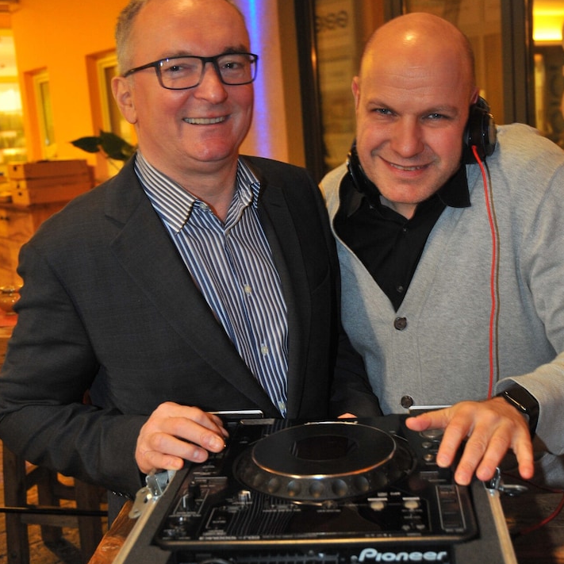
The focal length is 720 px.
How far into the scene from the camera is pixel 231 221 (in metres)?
1.49

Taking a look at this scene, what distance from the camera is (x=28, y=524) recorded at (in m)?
3.00

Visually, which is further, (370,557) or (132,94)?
(132,94)

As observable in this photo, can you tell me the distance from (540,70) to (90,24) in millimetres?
4728

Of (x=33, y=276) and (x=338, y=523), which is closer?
(x=338, y=523)

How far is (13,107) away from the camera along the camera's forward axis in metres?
9.79

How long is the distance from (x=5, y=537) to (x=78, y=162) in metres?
4.75

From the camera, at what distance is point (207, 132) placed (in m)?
1.40

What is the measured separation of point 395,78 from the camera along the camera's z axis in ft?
4.79

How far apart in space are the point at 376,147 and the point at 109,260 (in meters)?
0.62

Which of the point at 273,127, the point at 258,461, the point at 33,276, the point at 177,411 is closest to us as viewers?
the point at 258,461

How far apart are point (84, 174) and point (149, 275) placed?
621 cm

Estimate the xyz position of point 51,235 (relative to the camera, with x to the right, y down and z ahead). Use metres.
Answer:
(-0.43, -0.09, 1.35)

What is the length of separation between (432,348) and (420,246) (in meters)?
0.23

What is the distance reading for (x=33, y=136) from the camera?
9.16 metres

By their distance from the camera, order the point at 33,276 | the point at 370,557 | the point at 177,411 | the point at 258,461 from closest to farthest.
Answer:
the point at 370,557
the point at 258,461
the point at 177,411
the point at 33,276

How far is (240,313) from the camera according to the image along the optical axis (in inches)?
55.9

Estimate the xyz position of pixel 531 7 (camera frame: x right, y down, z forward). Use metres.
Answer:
(1.47, -1.62, 4.21)

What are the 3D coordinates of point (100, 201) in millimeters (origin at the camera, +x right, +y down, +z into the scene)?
(-354, -156, 1410)

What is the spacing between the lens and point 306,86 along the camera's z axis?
18.2 ft

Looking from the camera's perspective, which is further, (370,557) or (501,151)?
(501,151)

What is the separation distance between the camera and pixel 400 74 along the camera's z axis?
4.78 ft

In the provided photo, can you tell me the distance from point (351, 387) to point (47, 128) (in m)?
8.37
